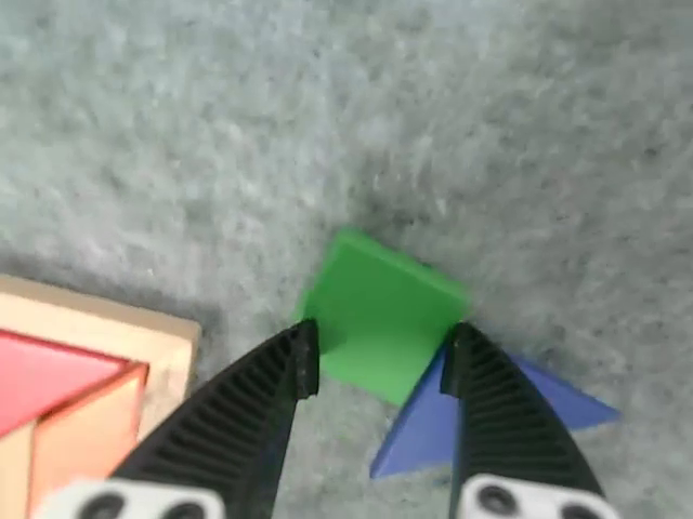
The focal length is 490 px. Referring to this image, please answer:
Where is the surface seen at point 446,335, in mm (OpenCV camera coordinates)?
(23, 19, 123)

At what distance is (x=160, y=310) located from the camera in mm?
128

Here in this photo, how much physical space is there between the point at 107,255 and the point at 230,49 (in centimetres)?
5.9

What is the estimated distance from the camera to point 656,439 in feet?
0.468

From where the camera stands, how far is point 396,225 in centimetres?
12.1

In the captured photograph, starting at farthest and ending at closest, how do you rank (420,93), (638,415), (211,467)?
(638,415) > (420,93) > (211,467)

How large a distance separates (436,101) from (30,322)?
11.0 cm

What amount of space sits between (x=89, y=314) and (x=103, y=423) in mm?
31

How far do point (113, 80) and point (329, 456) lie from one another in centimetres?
11.4

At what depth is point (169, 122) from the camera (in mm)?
112

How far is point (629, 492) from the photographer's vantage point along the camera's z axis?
5.86 inches

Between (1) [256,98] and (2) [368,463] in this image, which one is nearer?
(1) [256,98]

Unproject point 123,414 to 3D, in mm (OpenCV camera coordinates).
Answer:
(-60, 40, 127)

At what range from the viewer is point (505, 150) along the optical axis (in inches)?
4.54

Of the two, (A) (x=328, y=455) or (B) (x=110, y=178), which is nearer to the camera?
(B) (x=110, y=178)

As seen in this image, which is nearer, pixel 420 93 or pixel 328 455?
pixel 420 93

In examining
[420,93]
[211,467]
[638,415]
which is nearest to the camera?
[211,467]

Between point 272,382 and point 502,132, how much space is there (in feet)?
0.251

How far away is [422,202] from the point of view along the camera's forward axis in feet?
0.391

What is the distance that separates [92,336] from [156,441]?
49 mm

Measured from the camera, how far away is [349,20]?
10.6 cm

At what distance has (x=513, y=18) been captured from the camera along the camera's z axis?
0.348 feet

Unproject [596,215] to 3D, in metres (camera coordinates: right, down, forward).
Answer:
(0.059, -0.011, 0.121)
